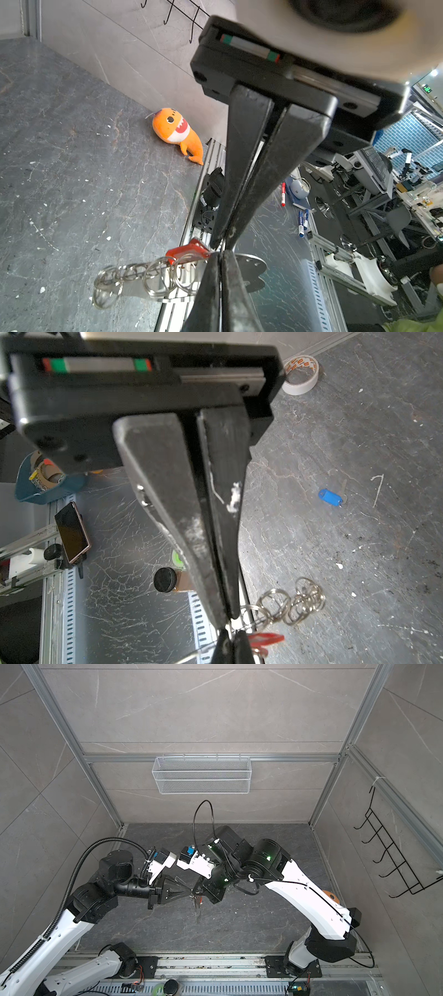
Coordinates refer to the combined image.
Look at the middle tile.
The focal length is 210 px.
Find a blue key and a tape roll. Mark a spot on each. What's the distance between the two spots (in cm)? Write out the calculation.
Blue key: at (330, 498), depth ~ 44.0 cm
Tape roll: at (301, 374), depth ~ 53.4 cm
Difference in the image plane ~ 30.5 cm
Depth difference = 53.4 - 44.0 = 9.4 cm
Straight-line distance = sqrt(difference in the image plane**2 + depth difference**2) = sqrt(30.5**2 + 9.4**2) = 31.9 cm
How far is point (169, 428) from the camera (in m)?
0.066
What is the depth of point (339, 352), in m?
0.524
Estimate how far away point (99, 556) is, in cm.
58.2
